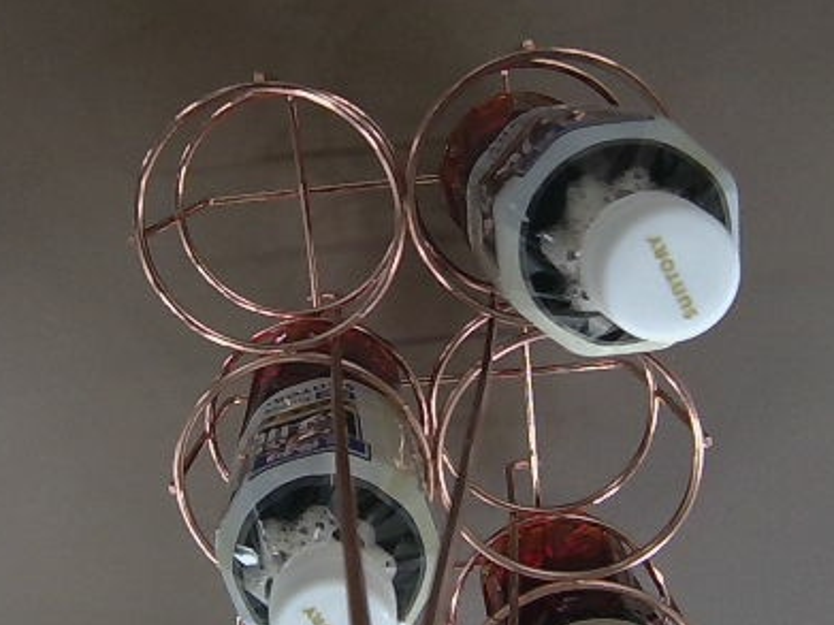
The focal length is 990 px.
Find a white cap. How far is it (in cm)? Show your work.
Location: (658, 259)
Edge pixels: (594, 223), (724, 310)
Span in pixels = √((724 − 594)² + (310 − 223)²) = 156 px
Real span ≈ 3.8 cm
Depth = focal length × real span / span in pixels = 990 × 3.8 / 156 = 24.1 cm
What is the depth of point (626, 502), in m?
0.477
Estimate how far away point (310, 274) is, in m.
0.462
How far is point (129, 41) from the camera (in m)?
0.446
